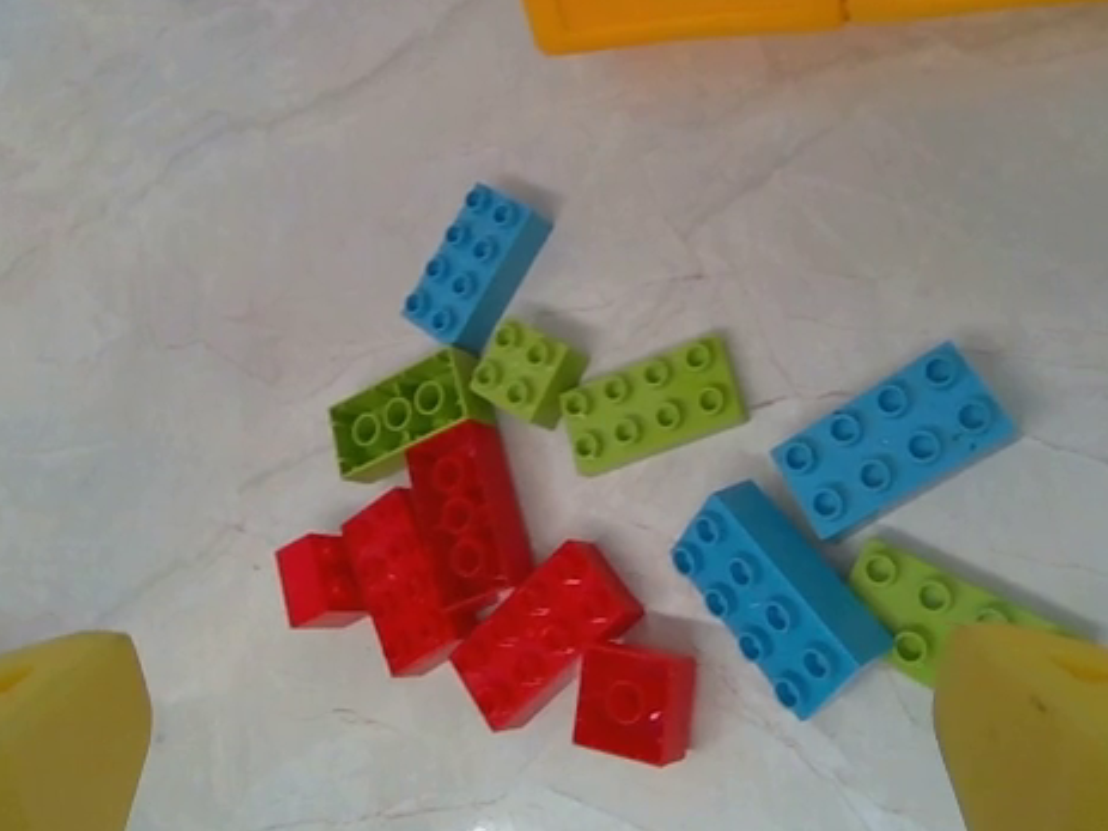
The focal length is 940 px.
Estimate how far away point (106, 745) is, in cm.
8.6
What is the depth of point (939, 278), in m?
0.30
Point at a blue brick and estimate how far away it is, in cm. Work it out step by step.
Location: (807, 631)
Opposite edges: (698, 510), (846, 680)
Size in pixels = sqrt((846 - 698)^2 + (680 - 510)^2) = 225 px
Physical size: about 6.1 cm
Distance = focal length * physical size / size in pixels = 940 * 6.1 / 225 = 25.5 cm
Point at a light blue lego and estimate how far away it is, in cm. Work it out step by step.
Location: (463, 295)
Opposite edges: (435, 339), (515, 200)
Size in pixels = sqrt((515 - 435)^2 + (339 - 200)^2) = 160 px
Physical size: about 6.3 cm
Distance = focal length * physical size / size in pixels = 940 * 6.3 / 160 = 37.0 cm
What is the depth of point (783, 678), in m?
0.27
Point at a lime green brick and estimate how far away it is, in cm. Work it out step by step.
Location: (920, 599)
Opposite edges: (919, 678), (967, 582)
Size in pixels = sqrt((967 - 919)^2 + (678 - 582)^2) = 107 px
Physical size: about 3.1 cm
Distance = focal length * physical size / size in pixels = 940 * 3.1 / 107 = 27.2 cm
